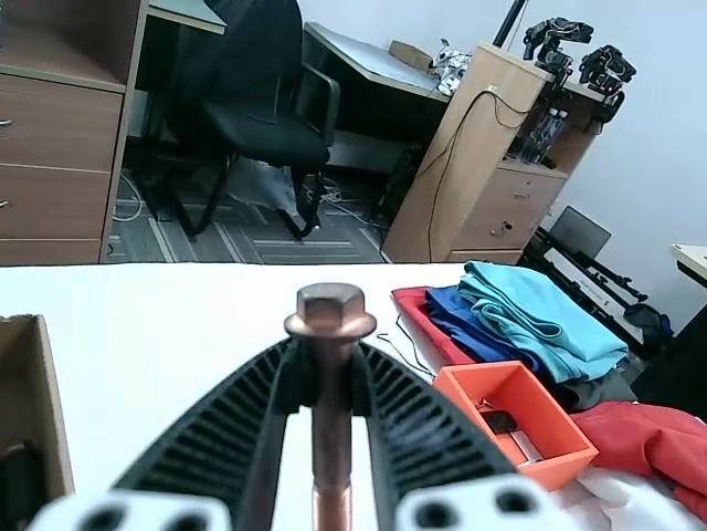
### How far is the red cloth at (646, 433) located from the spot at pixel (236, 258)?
1.6 meters.

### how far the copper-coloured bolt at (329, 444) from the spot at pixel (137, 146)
2.3 meters.

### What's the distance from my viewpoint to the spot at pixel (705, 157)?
2.3 meters.

